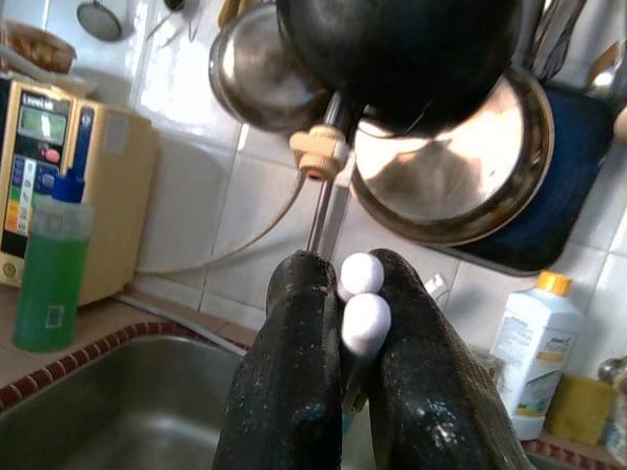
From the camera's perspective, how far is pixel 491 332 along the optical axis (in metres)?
0.637

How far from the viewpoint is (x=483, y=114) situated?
1.718ft

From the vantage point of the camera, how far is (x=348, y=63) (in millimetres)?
471

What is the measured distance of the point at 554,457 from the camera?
55.7cm

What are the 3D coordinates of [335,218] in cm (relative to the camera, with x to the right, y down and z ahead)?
(3.3, -2.6, 66.2)

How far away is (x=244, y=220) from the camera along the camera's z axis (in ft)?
2.256

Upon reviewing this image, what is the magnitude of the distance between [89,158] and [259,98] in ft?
0.738

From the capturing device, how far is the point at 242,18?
1.740 ft

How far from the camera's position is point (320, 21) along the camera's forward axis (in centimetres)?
46.6

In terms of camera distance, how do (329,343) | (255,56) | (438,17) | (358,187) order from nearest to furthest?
(329,343)
(438,17)
(255,56)
(358,187)

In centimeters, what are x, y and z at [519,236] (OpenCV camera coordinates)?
(28.1, 0.1, 57.6)

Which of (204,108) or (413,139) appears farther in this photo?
(204,108)

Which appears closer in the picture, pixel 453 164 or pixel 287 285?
pixel 287 285

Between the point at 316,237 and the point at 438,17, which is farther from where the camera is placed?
the point at 316,237

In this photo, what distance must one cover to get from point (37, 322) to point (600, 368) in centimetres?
75.3

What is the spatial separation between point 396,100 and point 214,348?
1.400 feet

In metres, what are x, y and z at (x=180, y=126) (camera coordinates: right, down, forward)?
(-0.217, -0.176, 0.689)

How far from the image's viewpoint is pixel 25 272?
1.523 ft

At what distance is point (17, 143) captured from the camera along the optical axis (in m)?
0.537

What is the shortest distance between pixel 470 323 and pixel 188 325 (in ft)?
1.408

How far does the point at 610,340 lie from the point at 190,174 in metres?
0.690

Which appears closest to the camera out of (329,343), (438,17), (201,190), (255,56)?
(329,343)

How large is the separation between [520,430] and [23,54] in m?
0.842
